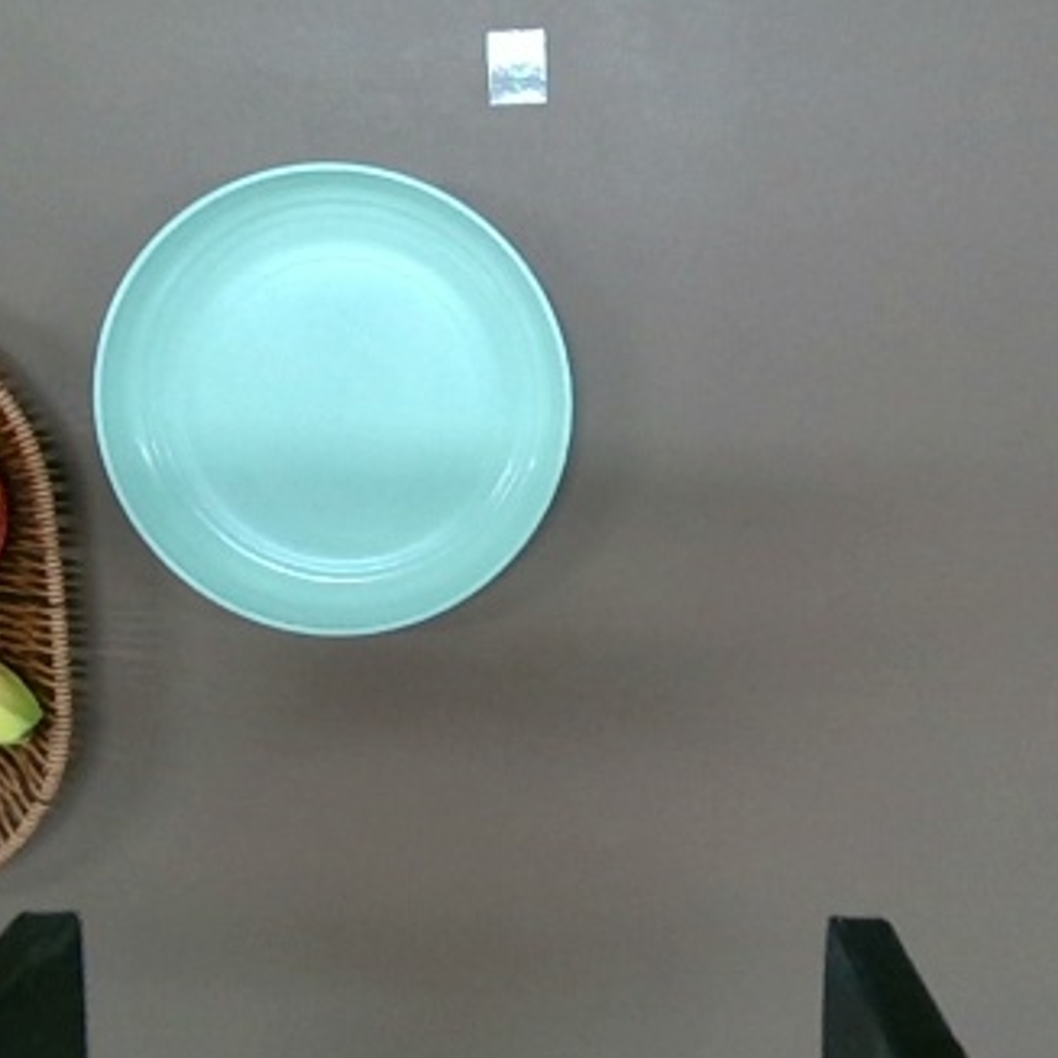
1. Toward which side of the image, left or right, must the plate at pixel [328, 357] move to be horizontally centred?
Right
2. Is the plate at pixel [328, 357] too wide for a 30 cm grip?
No
